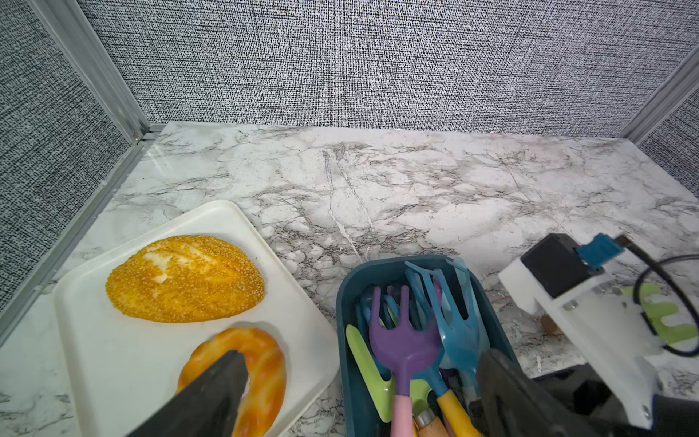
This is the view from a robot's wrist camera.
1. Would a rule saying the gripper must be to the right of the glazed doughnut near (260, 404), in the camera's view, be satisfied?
Yes
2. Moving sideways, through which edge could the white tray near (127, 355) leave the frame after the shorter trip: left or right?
Left
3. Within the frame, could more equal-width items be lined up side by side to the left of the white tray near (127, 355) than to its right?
No
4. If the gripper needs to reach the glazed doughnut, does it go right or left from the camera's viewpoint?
Left
